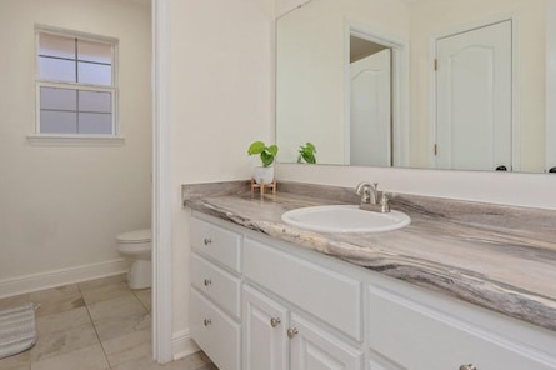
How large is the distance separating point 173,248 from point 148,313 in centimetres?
84

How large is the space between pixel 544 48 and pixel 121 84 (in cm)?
319

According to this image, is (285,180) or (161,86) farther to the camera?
(285,180)

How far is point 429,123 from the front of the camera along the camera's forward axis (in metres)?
1.29

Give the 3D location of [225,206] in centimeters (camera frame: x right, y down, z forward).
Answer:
(-22, 9, 156)

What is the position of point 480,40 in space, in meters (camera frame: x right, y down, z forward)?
(0.72, -0.51, 1.10)

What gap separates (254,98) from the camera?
2.10 meters

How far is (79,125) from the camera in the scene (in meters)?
3.14

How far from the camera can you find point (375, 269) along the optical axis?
0.80 metres

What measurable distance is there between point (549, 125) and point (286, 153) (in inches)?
54.9

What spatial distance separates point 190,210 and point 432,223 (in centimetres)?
123

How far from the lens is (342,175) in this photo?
5.69 ft

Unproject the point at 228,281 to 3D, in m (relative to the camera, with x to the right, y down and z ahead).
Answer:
(-0.20, 0.40, 1.49)

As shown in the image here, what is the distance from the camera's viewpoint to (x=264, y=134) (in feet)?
7.11

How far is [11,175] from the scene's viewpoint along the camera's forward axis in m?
2.82

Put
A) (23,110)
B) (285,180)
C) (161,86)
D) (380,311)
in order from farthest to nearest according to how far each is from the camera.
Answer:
(23,110) → (285,180) → (161,86) → (380,311)

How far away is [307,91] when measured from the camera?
1.95 meters

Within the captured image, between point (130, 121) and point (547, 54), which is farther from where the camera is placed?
point (130, 121)

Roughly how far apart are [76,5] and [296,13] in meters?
2.03

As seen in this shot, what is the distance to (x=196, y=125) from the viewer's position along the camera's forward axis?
1910mm

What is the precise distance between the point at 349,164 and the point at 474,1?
34.7 inches

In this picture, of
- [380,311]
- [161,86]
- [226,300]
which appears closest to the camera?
[380,311]

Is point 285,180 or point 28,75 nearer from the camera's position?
point 285,180
